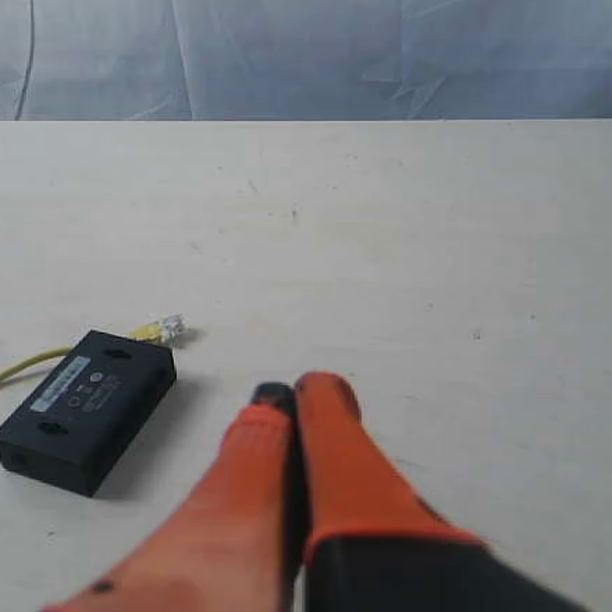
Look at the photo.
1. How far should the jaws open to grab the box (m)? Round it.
approx. 0.06 m
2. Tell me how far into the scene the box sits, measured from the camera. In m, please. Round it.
approx. 0.34 m
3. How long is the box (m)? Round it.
approx. 0.09 m
